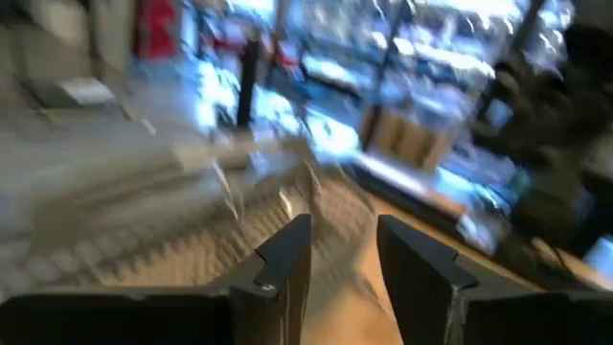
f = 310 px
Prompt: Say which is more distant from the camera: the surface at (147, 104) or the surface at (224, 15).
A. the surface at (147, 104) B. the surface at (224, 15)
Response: B

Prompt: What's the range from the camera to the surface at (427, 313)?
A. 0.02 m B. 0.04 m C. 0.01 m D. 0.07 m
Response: D

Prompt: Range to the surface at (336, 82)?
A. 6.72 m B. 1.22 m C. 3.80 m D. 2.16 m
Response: D

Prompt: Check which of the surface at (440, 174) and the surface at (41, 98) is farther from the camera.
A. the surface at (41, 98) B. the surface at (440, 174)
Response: B

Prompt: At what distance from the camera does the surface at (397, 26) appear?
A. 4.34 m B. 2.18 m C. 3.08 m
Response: C

